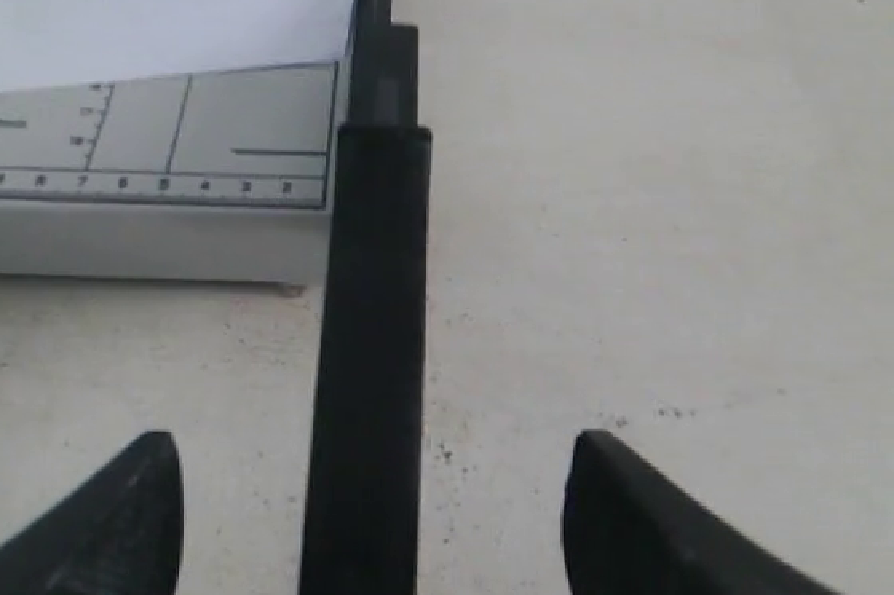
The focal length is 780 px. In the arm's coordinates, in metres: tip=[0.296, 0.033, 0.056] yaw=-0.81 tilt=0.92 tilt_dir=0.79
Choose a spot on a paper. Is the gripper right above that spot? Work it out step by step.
Paper: at (23, 7)
Where the gripper would land: (377, 491)
Offset right in the picture ≈ -0.106 m
Offset up in the picture ≈ 0.154 m
Picture right, in the arm's axes = (cos(yaw), sin(yaw)) = (cos(-0.81), sin(-0.81)) = (0.689, -0.724)
Picture up, in the arm's axes = (-sin(yaw), cos(yaw)) = (0.724, 0.689)
Move = offset right · picture right + offset up · picture up = -0.106 · (0.689, -0.724) + 0.154 · (0.724, 0.689) = (0.038, 0.183) m
Target = tip + move = (0.296, 0.033) + (0.038, 0.183) = (0.334, 0.216) m
Distance to move = √(0.038² + 0.183²) = 0.187 m
Lined up (within 0.02 m)? 0.187 ≥ 0.02, so no
